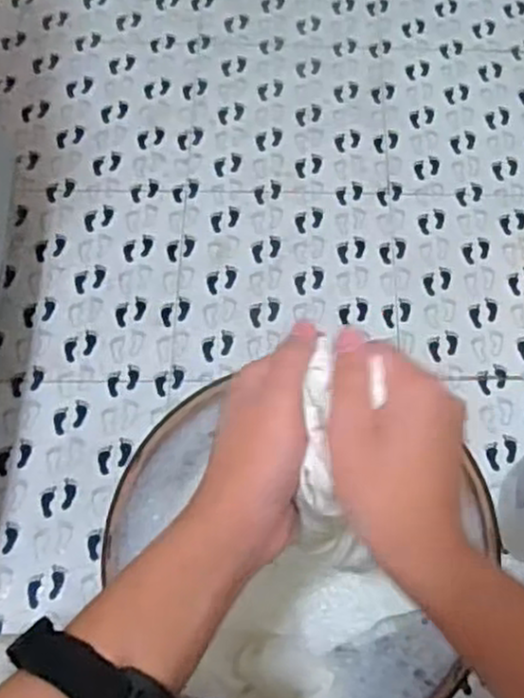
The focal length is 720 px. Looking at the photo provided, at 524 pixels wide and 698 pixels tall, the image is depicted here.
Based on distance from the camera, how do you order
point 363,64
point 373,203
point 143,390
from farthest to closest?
point 363,64
point 373,203
point 143,390

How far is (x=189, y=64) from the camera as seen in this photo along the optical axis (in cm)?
119.9

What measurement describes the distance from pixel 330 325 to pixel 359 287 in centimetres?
7.0

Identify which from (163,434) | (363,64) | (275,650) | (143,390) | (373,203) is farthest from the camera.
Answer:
(363,64)

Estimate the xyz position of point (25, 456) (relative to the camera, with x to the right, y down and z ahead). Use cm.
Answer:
(-28.9, 13.2, 93.4)

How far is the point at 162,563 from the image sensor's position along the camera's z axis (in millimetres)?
351

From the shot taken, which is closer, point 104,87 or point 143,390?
point 143,390

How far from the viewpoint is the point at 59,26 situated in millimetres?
1256

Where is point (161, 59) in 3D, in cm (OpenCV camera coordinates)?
(-16.2, -47.7, 121.0)

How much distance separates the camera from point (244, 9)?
1253mm

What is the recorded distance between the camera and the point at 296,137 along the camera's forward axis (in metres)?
1.125

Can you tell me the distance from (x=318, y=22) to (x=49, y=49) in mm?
449

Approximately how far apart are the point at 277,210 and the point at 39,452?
0.467m

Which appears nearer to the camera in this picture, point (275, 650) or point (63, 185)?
point (275, 650)

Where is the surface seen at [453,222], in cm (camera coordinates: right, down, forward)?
(28.5, -18.9, 105.0)

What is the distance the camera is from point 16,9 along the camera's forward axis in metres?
1.278

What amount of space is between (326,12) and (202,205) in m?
0.449

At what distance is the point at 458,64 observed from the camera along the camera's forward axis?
3.870 ft

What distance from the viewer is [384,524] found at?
0.349 m

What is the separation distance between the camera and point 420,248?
1029 millimetres

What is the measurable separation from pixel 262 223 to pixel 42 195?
0.326 meters

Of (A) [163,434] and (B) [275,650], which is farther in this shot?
(A) [163,434]

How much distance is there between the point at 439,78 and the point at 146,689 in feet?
3.580
